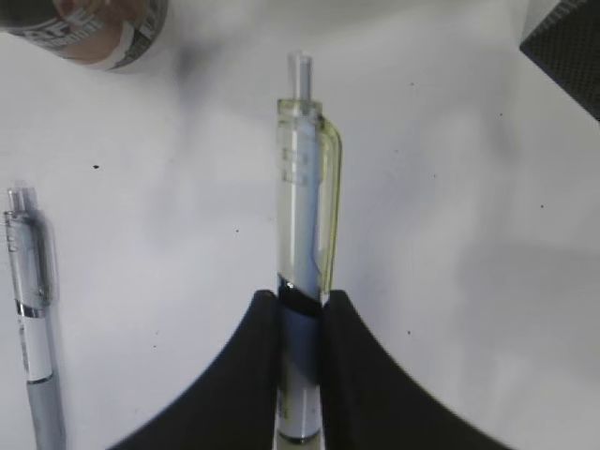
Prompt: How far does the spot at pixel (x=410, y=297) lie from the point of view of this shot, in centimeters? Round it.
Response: about 23 centimeters

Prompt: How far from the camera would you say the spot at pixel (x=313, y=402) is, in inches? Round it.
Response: about 5 inches

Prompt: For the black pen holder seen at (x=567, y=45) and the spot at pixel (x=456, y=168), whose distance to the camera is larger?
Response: the spot at pixel (x=456, y=168)

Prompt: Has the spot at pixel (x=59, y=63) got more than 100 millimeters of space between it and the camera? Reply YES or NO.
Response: YES

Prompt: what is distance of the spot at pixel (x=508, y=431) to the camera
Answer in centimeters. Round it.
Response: about 23 centimeters

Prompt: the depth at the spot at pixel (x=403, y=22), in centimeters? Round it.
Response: about 22 centimeters

